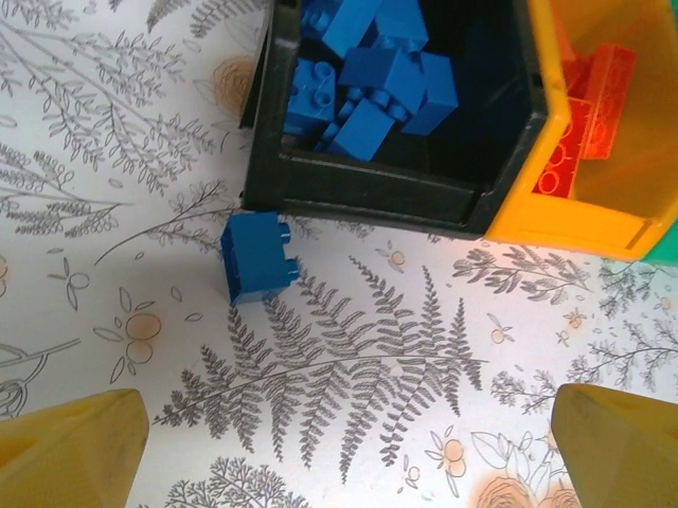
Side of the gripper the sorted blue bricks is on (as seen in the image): right
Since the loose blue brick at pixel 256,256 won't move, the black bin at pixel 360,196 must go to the left in the image to meet it.
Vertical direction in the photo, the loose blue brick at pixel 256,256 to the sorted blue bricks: up.
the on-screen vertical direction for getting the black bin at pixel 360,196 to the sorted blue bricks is up
